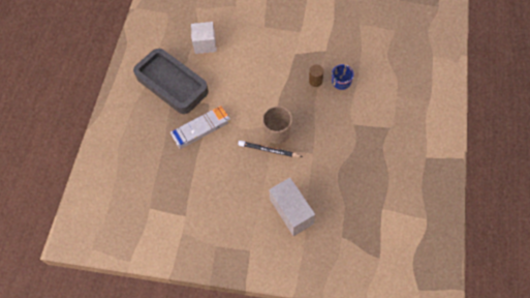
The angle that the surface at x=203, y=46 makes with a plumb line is 0 degrees.
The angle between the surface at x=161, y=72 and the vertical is 90 degrees.
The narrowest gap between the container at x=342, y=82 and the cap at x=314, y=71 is 1.2cm.
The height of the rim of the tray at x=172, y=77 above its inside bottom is 1.0cm.
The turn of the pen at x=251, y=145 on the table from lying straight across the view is 15 degrees.
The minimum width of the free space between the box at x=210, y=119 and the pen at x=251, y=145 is 3.4cm.
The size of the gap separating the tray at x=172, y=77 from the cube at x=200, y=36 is 3.2cm.
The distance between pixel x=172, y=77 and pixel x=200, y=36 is 7.3cm.
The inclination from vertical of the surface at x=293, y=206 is 90 degrees.
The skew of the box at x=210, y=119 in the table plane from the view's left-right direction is 31 degrees.
